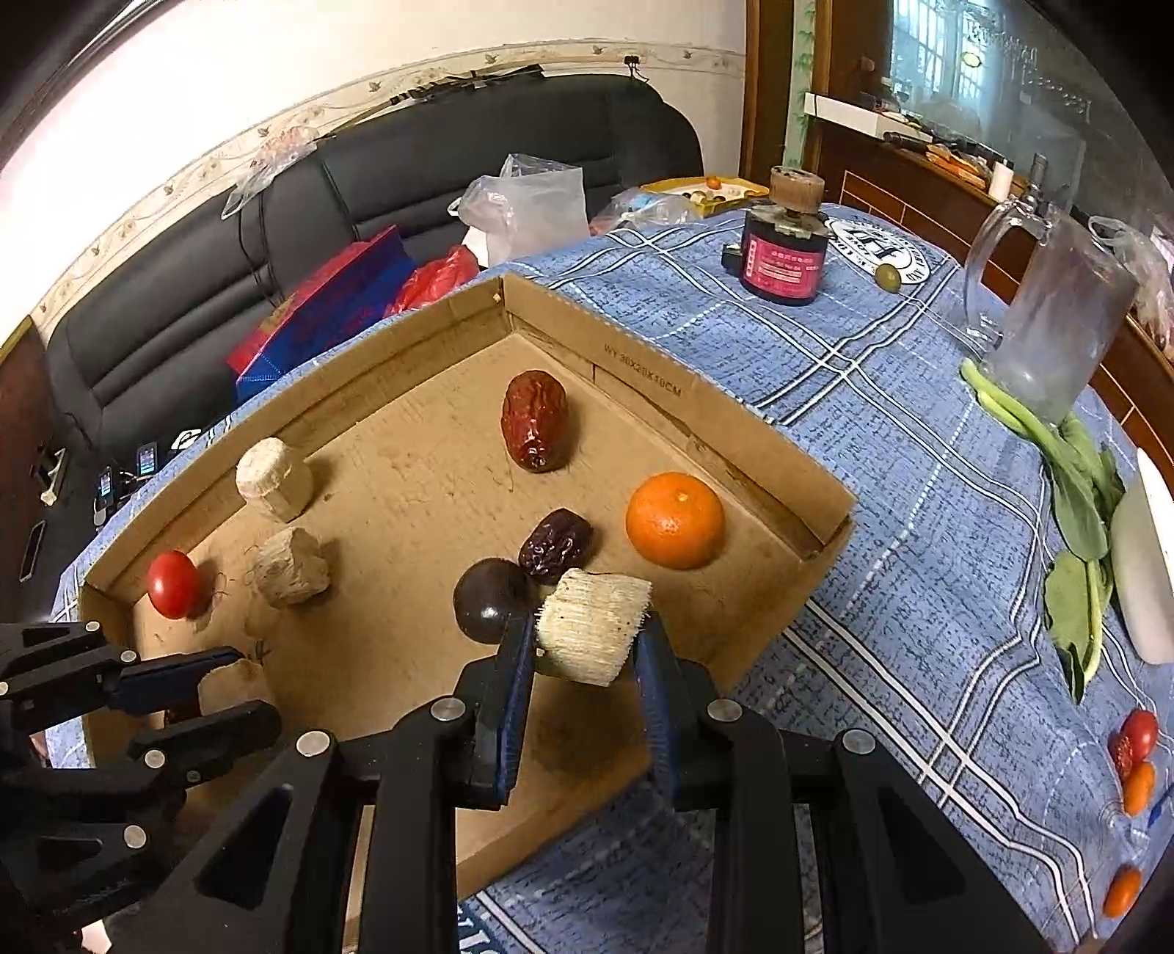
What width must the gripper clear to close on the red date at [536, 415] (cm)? 2.7 cm
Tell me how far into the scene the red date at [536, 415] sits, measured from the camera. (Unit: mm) 169 mm
